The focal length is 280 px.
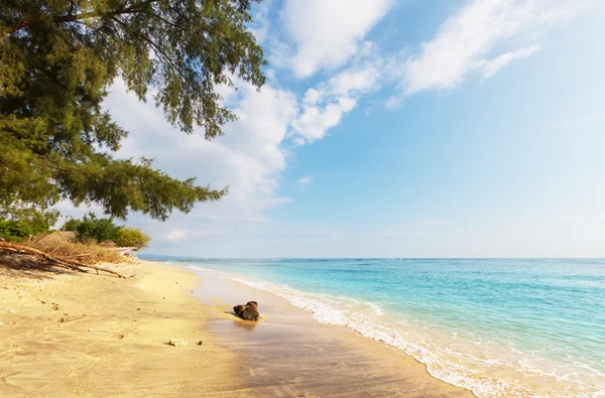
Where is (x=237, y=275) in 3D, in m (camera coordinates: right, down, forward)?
(-7.75, 9.13, 33.31)

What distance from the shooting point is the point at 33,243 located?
12812 mm

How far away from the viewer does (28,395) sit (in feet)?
10.4

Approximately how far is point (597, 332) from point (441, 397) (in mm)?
9751

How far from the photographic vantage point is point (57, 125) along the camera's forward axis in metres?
8.66

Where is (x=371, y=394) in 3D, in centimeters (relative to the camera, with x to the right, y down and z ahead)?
(102, 288, 412)

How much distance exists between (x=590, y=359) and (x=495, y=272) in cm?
5055

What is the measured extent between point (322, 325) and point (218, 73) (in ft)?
29.2

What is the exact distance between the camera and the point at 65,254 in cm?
1366

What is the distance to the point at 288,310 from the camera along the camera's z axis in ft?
36.8

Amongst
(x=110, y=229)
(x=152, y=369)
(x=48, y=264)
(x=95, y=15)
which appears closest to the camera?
(x=152, y=369)

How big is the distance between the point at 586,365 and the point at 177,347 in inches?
354

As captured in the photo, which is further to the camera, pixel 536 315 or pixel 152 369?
pixel 536 315

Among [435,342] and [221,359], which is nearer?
[221,359]

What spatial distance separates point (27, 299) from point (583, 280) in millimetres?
48303

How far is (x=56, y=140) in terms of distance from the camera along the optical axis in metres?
8.91

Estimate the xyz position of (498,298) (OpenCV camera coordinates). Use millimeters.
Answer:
(12335, 6279, 17594)

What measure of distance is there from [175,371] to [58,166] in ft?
21.1

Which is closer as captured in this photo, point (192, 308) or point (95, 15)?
point (95, 15)

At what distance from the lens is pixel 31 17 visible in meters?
7.28

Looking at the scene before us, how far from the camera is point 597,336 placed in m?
9.08

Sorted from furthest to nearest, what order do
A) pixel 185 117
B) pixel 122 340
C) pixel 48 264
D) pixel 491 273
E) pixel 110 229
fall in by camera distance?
pixel 491 273 > pixel 110 229 > pixel 48 264 > pixel 185 117 > pixel 122 340

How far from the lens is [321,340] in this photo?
23.0 feet
